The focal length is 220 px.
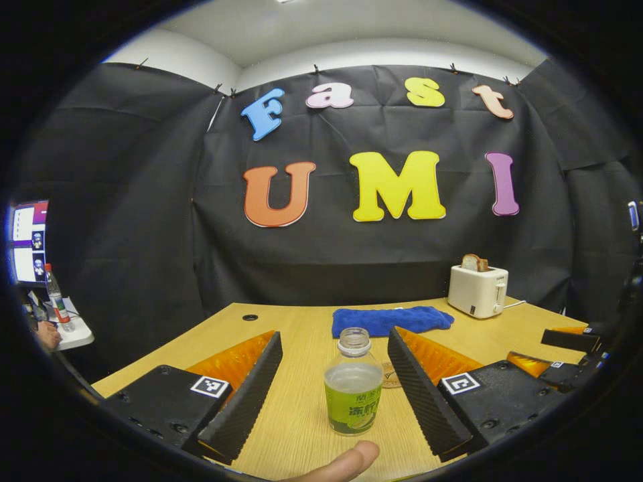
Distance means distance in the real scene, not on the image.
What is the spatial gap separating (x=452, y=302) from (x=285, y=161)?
0.840 m

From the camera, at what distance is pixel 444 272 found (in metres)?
0.652

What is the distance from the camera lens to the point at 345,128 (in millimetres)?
710

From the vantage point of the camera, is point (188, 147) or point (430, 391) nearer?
point (430, 391)

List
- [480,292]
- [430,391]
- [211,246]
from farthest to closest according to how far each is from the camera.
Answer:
[211,246]
[480,292]
[430,391]

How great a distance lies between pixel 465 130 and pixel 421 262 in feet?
2.200

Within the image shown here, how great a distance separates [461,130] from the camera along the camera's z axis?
62.3 centimetres

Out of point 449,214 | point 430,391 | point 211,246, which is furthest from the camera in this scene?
point 211,246

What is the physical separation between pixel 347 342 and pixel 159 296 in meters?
0.792

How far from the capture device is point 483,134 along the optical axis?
59.1cm

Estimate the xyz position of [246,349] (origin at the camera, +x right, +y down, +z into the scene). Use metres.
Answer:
(-0.048, 0.077, 0.112)

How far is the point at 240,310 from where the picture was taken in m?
0.659

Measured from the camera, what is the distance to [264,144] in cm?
79.5

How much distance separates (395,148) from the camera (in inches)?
26.48

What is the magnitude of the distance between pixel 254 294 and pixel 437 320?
652 millimetres

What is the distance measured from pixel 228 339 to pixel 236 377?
1.494 ft

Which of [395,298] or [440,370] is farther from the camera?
[395,298]

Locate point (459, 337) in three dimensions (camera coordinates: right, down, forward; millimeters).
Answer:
(332, 267, 386)

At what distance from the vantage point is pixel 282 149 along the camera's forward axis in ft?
2.545

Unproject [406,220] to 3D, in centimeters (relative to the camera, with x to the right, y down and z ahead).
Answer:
(28.6, -7.9, 66.8)

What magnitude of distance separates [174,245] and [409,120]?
108.9 centimetres

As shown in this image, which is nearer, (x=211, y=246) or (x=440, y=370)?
(x=440, y=370)

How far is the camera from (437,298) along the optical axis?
66.6cm
